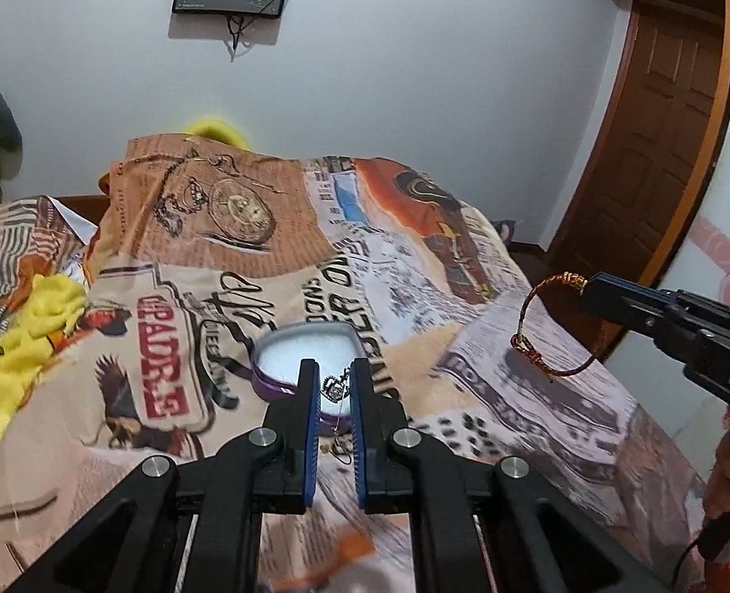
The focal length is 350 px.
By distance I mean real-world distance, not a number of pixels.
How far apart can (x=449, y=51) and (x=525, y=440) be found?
1.514 meters

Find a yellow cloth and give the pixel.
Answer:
[12, 348]

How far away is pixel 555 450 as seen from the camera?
0.807 ft

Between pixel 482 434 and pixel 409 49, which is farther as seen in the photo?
pixel 409 49

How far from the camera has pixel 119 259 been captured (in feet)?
1.249

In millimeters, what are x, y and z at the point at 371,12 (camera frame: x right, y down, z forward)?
(52, -1083, 1008)

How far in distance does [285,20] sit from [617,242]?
1.932 m

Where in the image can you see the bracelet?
(557, 326)

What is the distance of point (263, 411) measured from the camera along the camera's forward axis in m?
0.265

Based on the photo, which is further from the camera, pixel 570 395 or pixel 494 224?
pixel 494 224

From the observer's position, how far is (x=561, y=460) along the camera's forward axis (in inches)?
9.31

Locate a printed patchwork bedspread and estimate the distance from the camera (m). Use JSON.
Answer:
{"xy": [234, 257], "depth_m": 0.484}

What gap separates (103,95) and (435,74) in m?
1.359

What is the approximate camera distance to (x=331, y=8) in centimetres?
96.1

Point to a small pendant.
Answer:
(334, 389)

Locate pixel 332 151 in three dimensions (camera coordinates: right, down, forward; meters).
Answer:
(-0.128, -0.605, 1.368)

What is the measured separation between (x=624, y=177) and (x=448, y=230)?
5.266 feet

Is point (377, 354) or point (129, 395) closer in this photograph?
point (129, 395)

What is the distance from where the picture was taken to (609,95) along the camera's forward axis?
144.4 centimetres

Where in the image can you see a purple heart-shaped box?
(305, 354)

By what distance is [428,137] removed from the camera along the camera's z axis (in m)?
1.453

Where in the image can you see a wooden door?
(659,144)

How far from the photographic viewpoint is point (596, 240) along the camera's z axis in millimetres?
1700
